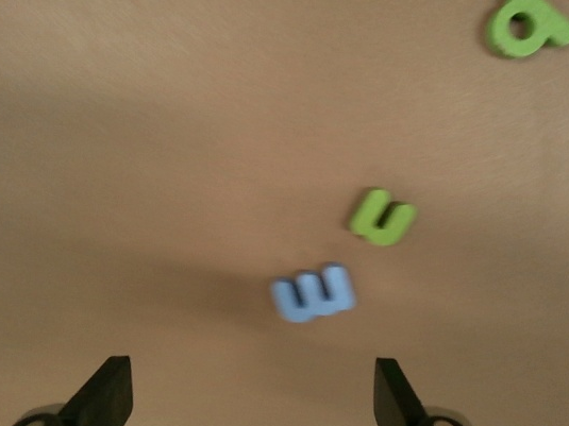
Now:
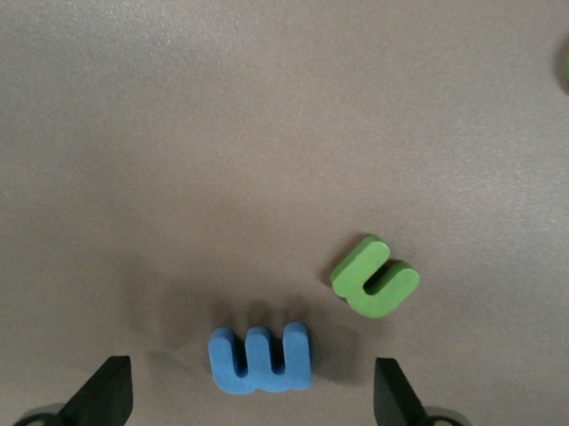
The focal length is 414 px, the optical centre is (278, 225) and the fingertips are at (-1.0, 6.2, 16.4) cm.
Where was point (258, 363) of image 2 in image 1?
[312, 296]
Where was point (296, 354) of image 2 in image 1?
[339, 283]
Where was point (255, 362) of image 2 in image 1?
[309, 296]
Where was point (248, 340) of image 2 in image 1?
[300, 280]
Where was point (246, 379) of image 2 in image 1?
[305, 309]
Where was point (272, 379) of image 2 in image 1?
[326, 305]
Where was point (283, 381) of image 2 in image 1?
[335, 305]
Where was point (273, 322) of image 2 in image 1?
[315, 264]
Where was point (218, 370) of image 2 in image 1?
[282, 307]
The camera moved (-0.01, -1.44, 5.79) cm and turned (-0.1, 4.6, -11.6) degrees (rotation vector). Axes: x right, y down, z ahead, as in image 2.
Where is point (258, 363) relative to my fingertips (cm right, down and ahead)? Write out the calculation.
In image 1: (312, 296)
Lens distortion: small
Corrected for the turn = (312, 296) rotated by (0.1, -4.6, 11.6) degrees = (264, 297)
Parallax in y = 297 - 363 = -66 px
Pixels from centre = 297 - 225 = 72 px
Depth = (focal length · move down - pixels from centre · move ahead) / parallax = (414 · (-1.44) - 72 · 5.79) / (-66) = (-596.16 - 416.88) / (-66) = -1013.04 / (-66) = 15.3 cm
Right of the camera = (x - centre x) · depth / focal length = (258 - 278) · 15.3 / 414 = -0.7 cm
Down from the camera = (y - centre y) · depth / focal length = (363 - 225) · 15.3 / 414 = 5.1 cm
Offset = (right, down, depth) - fingertips = (-0.7, 5.1, 15.3) - (-1.0, 6.2, 16.4) = (0.3, -1.1, -1.1) cm
Between the fingers? maybe
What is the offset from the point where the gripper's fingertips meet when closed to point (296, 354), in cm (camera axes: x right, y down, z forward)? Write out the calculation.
In image 1: (339, 283)
Lens distortion: small
Corrected for the turn = (339, 283) rotated by (0.1, -4.6, 11.6) degrees = (293, 290)
Parallax in y = 290 - 354 = -64 px
Pixels from centre = 290 - 225 = 65 px
Depth = (focal length · move down - pixels from centre · move ahead) / parallax = (414 · (-1.44) - 65 · 5.79) / (-64) = (-596.16 - 376.35) / (-64) = -972.51 / (-64) = 15.2 cm
Right of the camera = (x - centre x) · depth / focal length = (296 - 278) · 15.2 / 414 = 0.7 cm
Down from the camera = (y - centre y) · depth / focal length = (354 - 225) · 15.2 / 414 = 4.7 cm
Offset = (right, down, depth) - fingertips = (0.7, 4.7, 15.2) - (-1.0, 6.2, 16.4) = (1.7, -1.5, -1.2) cm
Between the fingers? maybe
